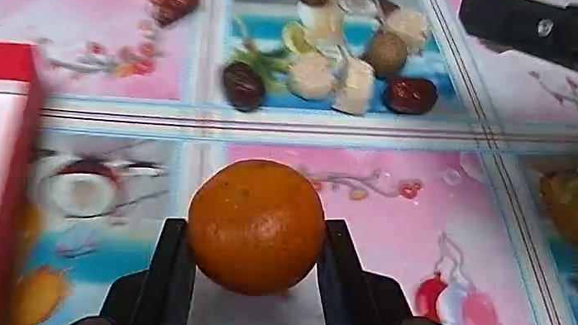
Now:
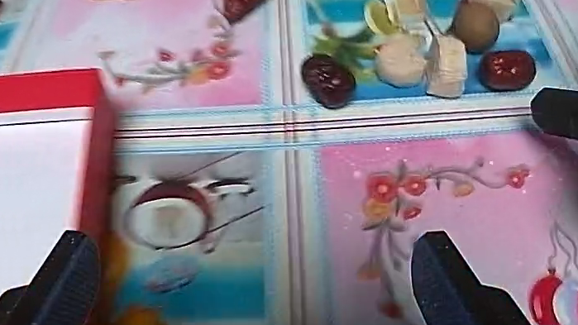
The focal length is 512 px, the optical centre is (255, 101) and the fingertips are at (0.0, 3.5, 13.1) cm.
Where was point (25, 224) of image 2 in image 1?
out of view
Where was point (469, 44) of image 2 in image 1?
[377, 69]
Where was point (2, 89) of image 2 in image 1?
out of view
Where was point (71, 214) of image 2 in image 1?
out of view
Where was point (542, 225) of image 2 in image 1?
[430, 233]
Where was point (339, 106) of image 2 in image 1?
[249, 110]
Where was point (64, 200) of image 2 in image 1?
out of view
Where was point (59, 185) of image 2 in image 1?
out of view
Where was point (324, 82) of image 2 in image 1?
[239, 86]
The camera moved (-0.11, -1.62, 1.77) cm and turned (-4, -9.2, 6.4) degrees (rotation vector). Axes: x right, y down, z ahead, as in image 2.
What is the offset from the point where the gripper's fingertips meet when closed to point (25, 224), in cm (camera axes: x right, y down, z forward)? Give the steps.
In image 1: out of view, so can't triangulate
Estimated depth ≈ 17.9 cm
Right of the camera ≈ -8.9 cm
Down from the camera ≈ 4.7 cm
From the fingertips = (right, down, depth) - fingertips = (-8.9, 4.7, 17.9) - (0.0, 3.5, 13.1) = (-8.9, 1.2, 4.8) cm
Between the fingers? no
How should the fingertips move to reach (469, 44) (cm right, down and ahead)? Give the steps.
In image 1: (377, 69)
Lens distortion: too large to triangulate
Estimated depth ≈ 22.4 cm
Right of the camera ≈ 10.0 cm
Down from the camera ≈ -2.7 cm
From the fingertips = (right, down, depth) - fingertips = (10.0, -2.7, 22.4) - (0.0, 3.5, 13.1) = (10.0, -6.2, 9.3) cm
Between the fingers? no
